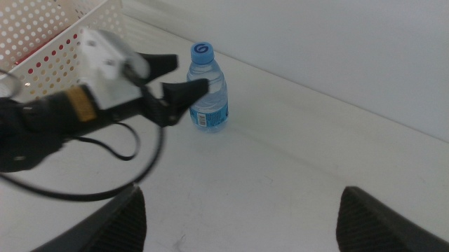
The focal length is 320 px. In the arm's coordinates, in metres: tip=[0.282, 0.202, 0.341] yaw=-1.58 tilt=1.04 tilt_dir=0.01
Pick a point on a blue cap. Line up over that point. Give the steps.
Blue cap: pixel (201, 50)
Where the gripper would land: below the image
Error right in the image ~ -0.047 m
Error up in the image ~ 0.318 m
Image right, in the arm's axes = (cos(yaw), sin(yaw)) = (cos(-1.58), sin(-1.58)) = (-0.009, -1.000)
Image up, in the arm's axes = (-sin(yaw), cos(yaw)) = (1.000, -0.009)
Move = error right * image right + error up * image up = -0.047 * (-0.009, -1.000) + 0.318 * (1.000, -0.009) = (0.318, 0.044) m
Target = tip + move = (0.282, 0.202) + (0.318, 0.044) = (0.600, 0.246) m
Distance to move = sqrt(0.318**2 + 0.044**2) = 0.321 m
Already lined up (within 0.02 m)? 0.321 >= 0.02, so no
